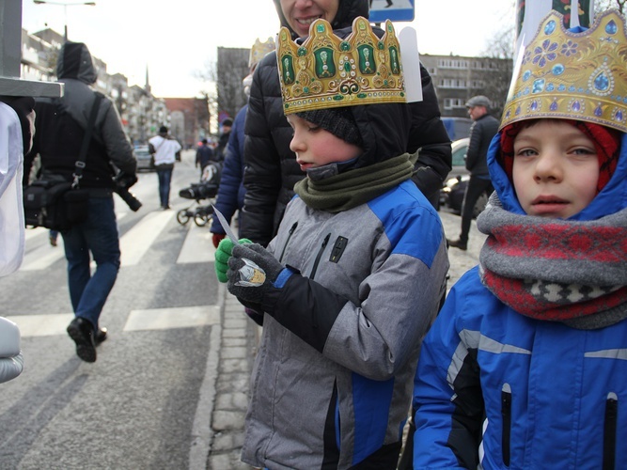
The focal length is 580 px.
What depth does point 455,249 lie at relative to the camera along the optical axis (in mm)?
7389

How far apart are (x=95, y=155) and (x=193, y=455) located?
7.54ft

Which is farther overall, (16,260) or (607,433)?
(16,260)

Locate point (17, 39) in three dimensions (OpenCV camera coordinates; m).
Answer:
(-1.02, -0.67, 2.02)

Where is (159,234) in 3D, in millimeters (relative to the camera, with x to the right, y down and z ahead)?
(-2743, -9, 10417)

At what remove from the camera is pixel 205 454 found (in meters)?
3.08

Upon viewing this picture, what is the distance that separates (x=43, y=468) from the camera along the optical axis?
2.96m

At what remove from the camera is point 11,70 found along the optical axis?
199cm

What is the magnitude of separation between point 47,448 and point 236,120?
2.30m

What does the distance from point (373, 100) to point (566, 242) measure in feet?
2.51

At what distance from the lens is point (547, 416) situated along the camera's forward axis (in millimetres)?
1253

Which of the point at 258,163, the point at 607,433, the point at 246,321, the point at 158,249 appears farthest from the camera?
the point at 158,249

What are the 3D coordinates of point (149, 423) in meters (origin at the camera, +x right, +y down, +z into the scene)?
(-0.96, 1.11, 3.44)

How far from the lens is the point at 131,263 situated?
785 centimetres

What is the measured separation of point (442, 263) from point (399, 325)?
0.91 feet

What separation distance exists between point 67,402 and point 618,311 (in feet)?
11.2

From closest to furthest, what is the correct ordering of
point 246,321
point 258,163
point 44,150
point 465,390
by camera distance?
point 465,390 → point 258,163 → point 44,150 → point 246,321

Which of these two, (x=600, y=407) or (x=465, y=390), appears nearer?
(x=600, y=407)

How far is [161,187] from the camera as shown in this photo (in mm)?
13944

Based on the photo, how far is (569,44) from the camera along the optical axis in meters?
1.33

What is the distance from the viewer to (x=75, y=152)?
4142 mm

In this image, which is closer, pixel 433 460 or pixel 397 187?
pixel 433 460

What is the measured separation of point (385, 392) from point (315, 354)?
24cm
